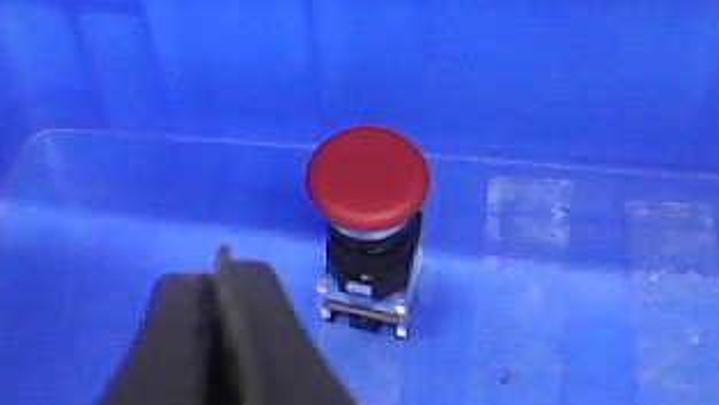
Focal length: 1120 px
From the image, the width of the red button seen at <368, 176> is estimated at 3.8 cm.
In this photo, of the blue crate seen at <47, 49> and the red button seen at <368, 176>, the more distant one is the blue crate.
